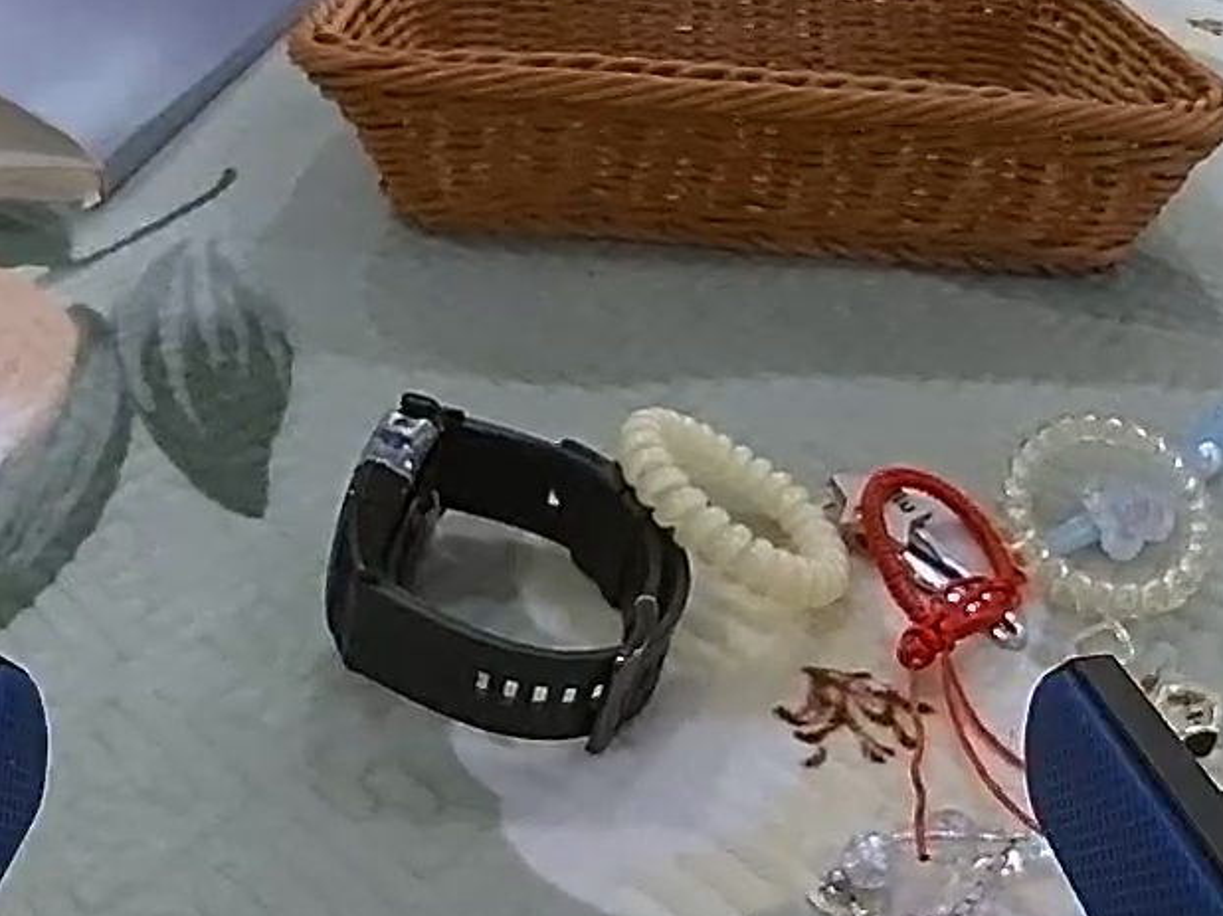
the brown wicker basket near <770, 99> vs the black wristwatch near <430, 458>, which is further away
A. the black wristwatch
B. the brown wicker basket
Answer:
B
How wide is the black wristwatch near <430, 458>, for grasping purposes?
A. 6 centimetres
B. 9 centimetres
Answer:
A
